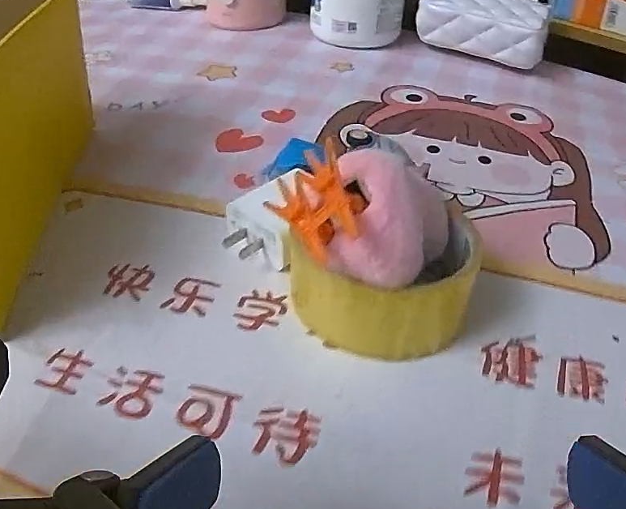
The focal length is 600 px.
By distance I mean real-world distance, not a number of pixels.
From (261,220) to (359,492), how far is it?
0.149m

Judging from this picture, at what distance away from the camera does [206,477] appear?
119mm

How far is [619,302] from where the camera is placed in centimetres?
30.7

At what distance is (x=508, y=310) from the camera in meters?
0.301

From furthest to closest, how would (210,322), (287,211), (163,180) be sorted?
(163,180), (210,322), (287,211)

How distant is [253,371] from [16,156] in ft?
0.579

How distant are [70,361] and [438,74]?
1.324ft

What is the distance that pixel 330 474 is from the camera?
0.755ft

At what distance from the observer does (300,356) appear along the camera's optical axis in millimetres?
277

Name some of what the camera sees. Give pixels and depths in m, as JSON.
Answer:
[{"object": "orange hair clip", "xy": [322, 211], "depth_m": 0.241}]

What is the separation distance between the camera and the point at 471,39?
536 millimetres

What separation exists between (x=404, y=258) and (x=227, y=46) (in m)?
0.397

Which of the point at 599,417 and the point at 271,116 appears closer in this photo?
the point at 599,417

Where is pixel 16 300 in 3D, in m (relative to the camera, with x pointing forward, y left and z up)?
(0.301, 0.162, -0.022)

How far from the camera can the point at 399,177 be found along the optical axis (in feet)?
0.817

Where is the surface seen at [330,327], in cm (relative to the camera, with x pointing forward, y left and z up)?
(27.5, -0.8, -3.3)

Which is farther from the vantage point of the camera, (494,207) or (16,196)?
(494,207)

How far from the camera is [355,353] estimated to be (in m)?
0.278
